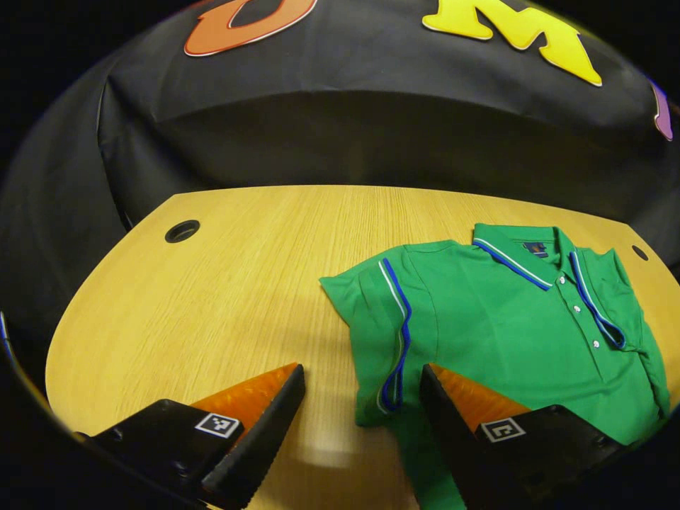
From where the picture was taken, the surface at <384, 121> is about 25 centimetres away.
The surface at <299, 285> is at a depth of 20 centimetres.
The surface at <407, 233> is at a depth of 24 centimetres.
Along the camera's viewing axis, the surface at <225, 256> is 23 centimetres out.
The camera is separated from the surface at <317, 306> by 18 centimetres.
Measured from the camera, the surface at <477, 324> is 15 centimetres away.
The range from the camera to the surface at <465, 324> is 15 centimetres.
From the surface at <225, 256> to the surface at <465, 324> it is 24 centimetres.
